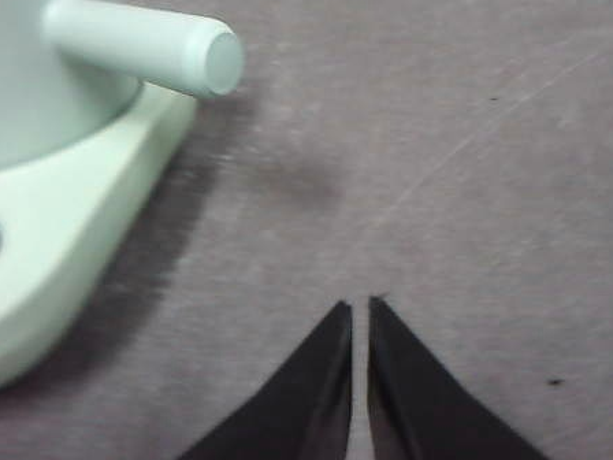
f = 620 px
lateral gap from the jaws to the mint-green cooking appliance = left by 13.4 cm
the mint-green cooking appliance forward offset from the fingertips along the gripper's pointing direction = 16.5 cm
